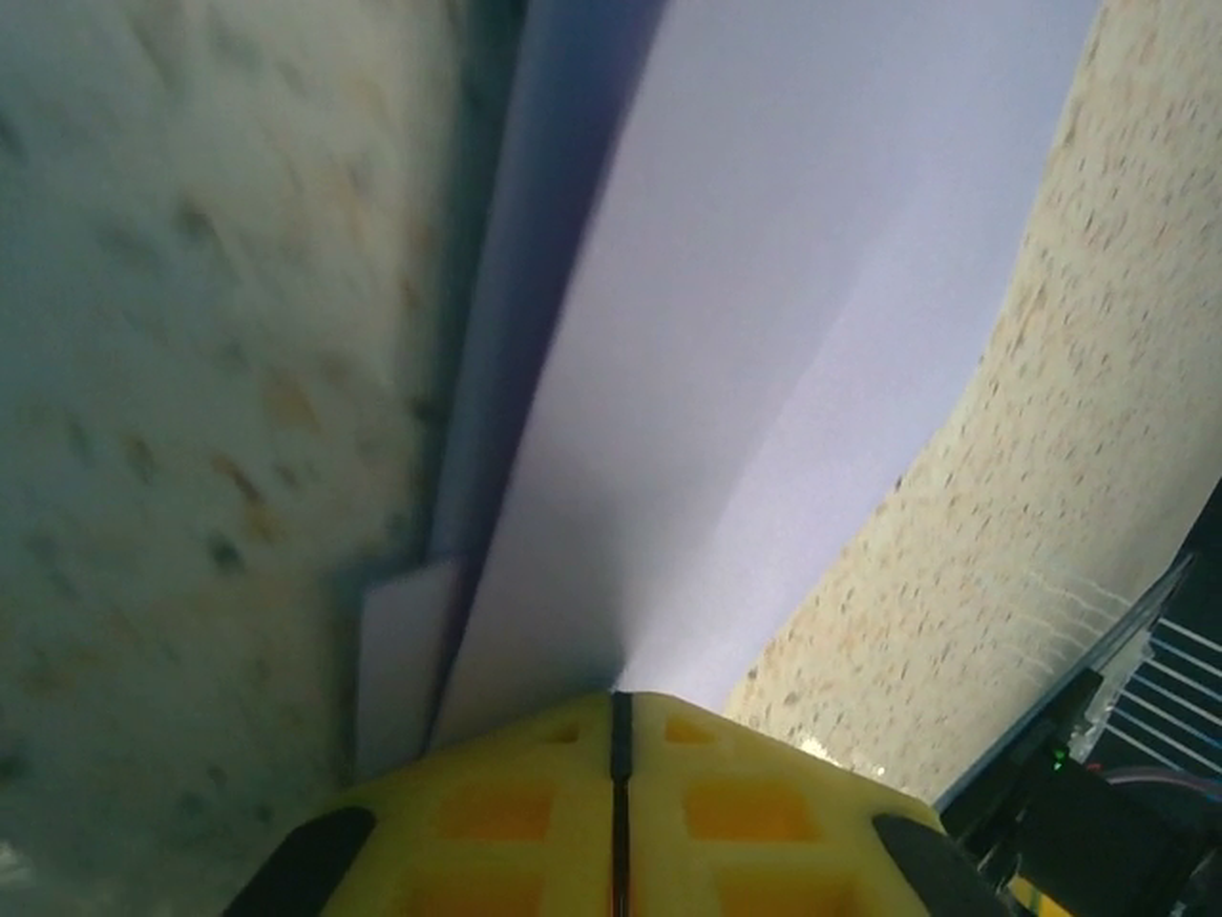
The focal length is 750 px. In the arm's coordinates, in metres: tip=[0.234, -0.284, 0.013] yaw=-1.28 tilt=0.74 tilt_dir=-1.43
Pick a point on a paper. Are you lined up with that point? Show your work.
Paper: pixel (787, 291)
Spot straight below the gripper: (602, 713)
Error right in the image: about 0.027 m
Error up in the image: about 0.050 m
Image right, in the arm's axes = (cos(yaw), sin(yaw)) = (cos(-1.28), sin(-1.28)) = (0.287, -0.958)
Image up, in the arm's axes = (-sin(yaw), cos(yaw)) = (0.958, 0.287)
Move = error right * image right + error up * image up = 0.027 * (0.287, -0.958) + 0.050 * (0.958, 0.287) = (0.056, -0.012) m
New position = tip + move = (0.234, -0.284) + (0.056, -0.012) = (0.290, -0.296) m
Length of the move = sqrt(0.056^2 + (-0.012)^2) = 0.057 m
Lined up (within 0.02 m)? 0.057 >= 0.02, so no
